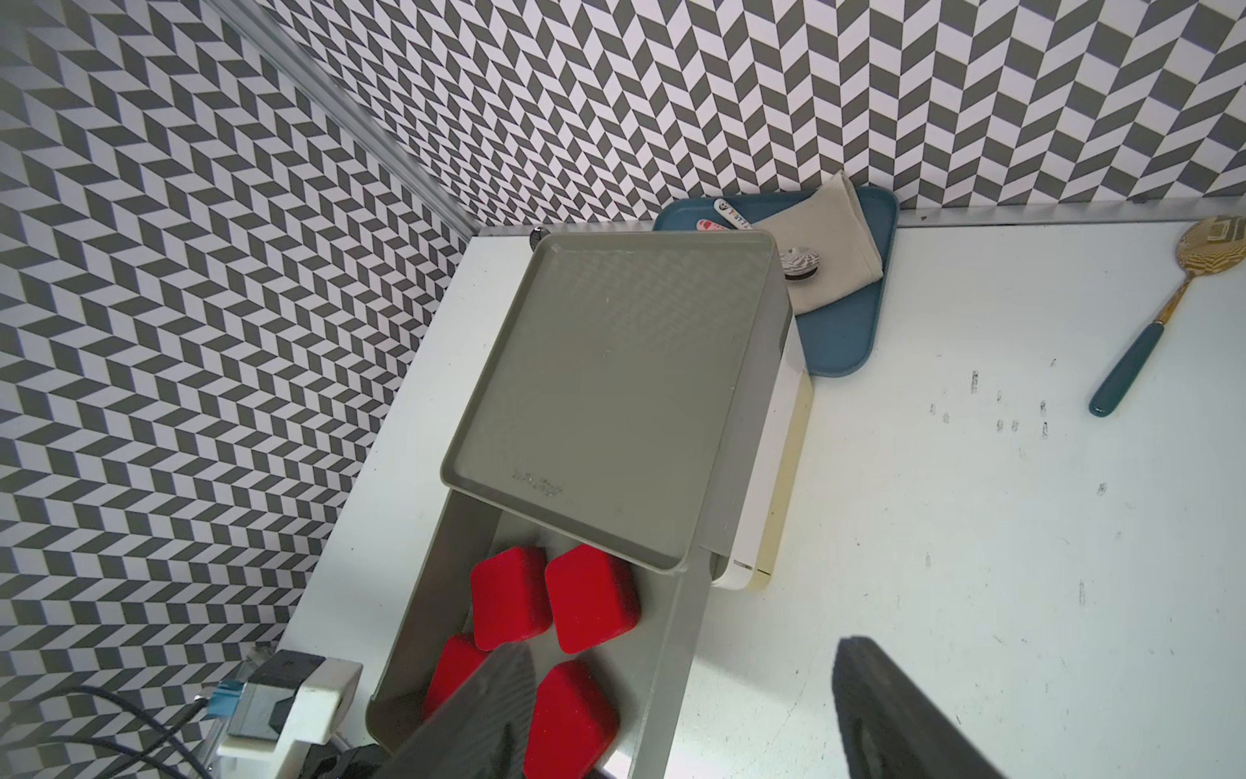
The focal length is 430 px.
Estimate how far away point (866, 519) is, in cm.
38.6
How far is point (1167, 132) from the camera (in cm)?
34.1
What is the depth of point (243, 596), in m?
0.621
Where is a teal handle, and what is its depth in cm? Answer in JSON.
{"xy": [1146, 338], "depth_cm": 34.7}
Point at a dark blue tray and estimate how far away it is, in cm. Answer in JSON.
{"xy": [842, 323], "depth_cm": 45.1}
